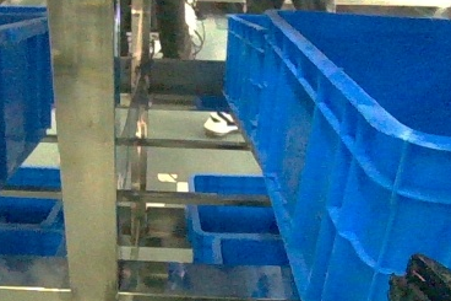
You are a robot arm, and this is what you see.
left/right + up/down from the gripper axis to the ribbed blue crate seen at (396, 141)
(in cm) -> 10.8 to the right / 4.5 down
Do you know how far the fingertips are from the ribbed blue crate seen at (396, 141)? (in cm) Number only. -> 17.8
